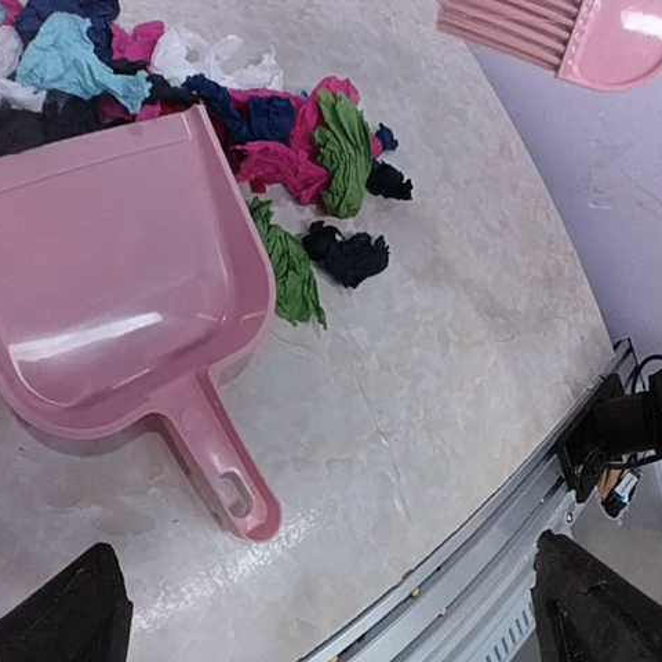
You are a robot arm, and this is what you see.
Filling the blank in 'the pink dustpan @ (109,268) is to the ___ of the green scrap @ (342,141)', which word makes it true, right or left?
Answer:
Left.
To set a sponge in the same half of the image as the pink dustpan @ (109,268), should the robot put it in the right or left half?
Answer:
Left.
